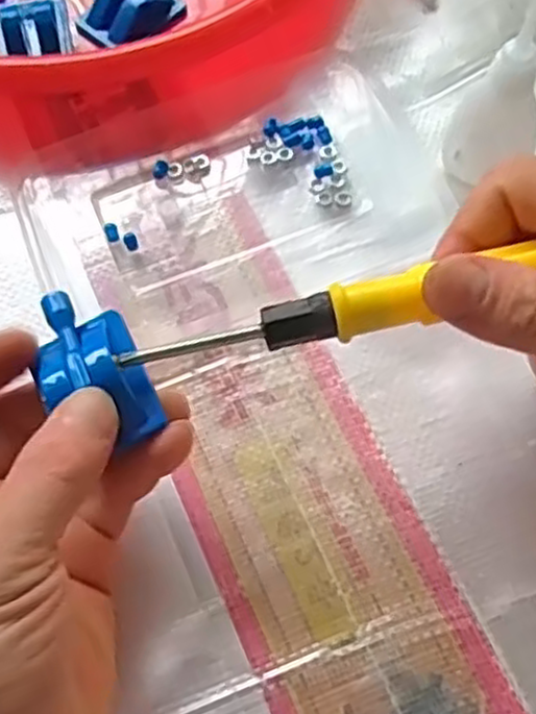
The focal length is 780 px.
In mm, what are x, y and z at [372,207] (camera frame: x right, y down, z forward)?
(44, -62, 331)

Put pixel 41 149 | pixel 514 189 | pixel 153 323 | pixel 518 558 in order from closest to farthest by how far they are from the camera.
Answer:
pixel 514 189
pixel 518 558
pixel 153 323
pixel 41 149

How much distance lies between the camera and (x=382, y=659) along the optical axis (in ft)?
0.824

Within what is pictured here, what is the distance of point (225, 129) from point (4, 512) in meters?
0.215

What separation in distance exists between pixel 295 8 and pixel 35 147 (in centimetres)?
14.1

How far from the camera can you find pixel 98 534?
0.814 ft

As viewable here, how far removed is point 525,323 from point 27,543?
0.143m

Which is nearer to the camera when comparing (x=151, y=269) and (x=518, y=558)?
(x=518, y=558)

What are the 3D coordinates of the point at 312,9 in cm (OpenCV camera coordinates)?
(2.1, -16.6, 38.2)

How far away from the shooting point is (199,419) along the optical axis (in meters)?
0.293

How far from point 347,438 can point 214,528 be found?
0.059 metres

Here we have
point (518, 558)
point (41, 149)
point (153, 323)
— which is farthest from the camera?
point (41, 149)

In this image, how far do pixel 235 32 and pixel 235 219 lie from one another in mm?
109

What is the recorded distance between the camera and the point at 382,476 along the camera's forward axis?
281 millimetres

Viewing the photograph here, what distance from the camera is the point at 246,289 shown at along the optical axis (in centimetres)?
31.7

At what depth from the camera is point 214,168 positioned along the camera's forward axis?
1.117 ft

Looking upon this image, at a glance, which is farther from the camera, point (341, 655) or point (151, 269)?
point (151, 269)

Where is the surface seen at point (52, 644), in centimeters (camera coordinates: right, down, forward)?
(-5.4, 7.3, 19.3)

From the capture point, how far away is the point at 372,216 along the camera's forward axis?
1.084ft

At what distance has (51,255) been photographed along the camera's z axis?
32.4 cm

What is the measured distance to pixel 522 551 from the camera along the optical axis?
271 millimetres

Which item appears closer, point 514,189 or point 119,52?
point 514,189

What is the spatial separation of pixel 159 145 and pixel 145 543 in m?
0.181
